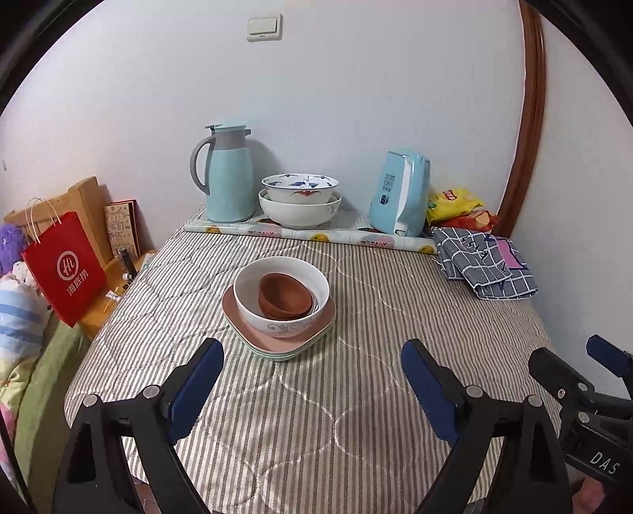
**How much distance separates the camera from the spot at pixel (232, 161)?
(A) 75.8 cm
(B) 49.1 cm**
B

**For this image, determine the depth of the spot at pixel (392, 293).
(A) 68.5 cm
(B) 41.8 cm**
B

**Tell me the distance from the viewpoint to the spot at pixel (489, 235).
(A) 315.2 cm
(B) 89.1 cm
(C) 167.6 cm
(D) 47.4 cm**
D

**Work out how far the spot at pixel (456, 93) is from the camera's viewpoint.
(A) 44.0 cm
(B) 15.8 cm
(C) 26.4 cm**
A

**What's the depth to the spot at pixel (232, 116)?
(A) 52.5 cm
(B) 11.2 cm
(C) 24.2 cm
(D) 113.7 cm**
A

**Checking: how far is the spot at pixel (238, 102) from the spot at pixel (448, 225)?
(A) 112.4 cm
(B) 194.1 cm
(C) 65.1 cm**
C

